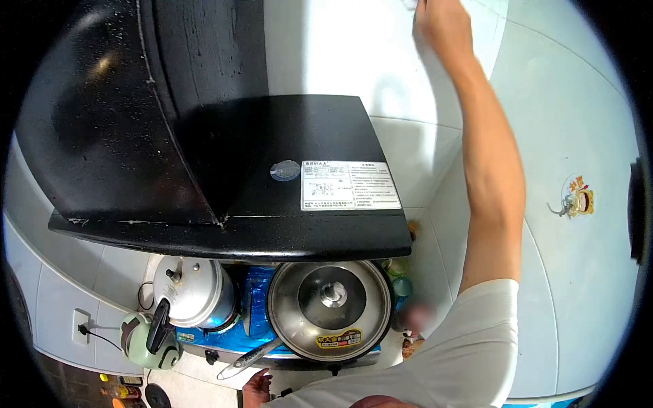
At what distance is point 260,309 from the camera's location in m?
0.600

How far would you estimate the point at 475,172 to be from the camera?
8.46 inches

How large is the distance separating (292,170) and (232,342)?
0.624m

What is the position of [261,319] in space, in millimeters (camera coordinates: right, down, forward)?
(-204, 344, 580)

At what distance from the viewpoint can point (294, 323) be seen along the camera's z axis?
1.588 feet

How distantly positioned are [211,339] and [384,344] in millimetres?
607

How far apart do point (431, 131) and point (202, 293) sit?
642 millimetres

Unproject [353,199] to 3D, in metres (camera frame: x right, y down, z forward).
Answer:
(0.024, -0.010, 0.181)

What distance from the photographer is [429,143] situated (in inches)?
16.47

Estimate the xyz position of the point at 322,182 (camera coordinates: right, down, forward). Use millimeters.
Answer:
(-3, -26, 191)

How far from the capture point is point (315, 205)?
0.572ft

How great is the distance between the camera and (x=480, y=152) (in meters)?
0.199

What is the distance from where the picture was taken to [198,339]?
19.82 inches

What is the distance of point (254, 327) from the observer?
0.562 metres

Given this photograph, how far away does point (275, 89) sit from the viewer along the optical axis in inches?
11.74
